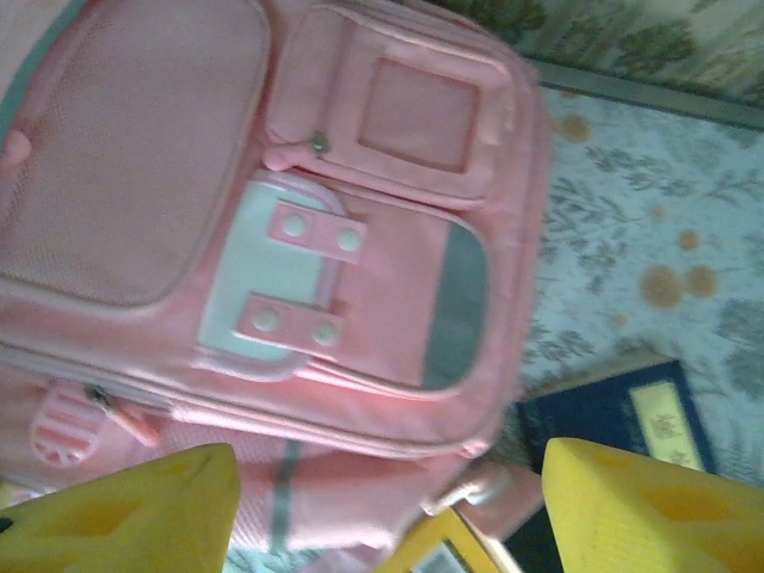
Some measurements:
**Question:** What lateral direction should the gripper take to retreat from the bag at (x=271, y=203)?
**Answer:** right

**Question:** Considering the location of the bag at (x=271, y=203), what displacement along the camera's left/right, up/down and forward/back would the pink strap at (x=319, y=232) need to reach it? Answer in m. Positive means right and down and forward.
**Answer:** -0.027, -0.016, +0.001

